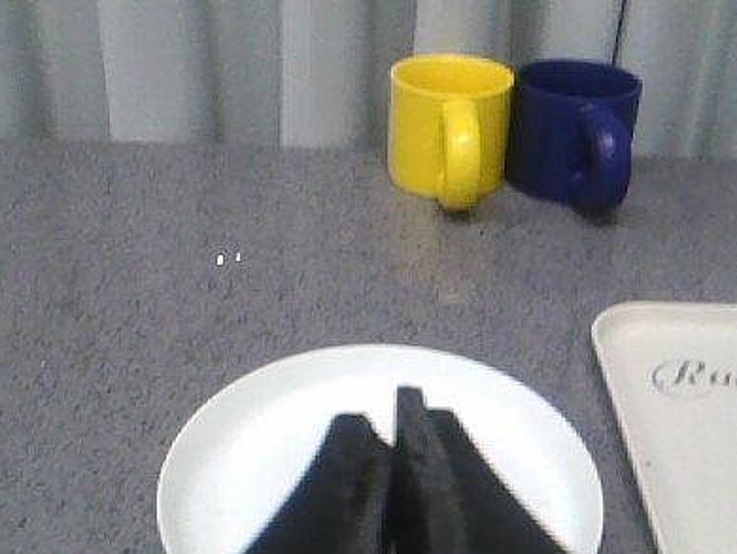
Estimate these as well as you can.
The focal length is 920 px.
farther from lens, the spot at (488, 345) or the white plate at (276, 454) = spot at (488, 345)
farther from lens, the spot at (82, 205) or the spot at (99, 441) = spot at (82, 205)
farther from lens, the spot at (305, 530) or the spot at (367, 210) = spot at (367, 210)
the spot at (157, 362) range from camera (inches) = 19.6
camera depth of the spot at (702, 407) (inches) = 18.2
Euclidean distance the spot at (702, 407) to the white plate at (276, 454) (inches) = 8.3
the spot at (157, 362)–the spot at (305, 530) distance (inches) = 16.7
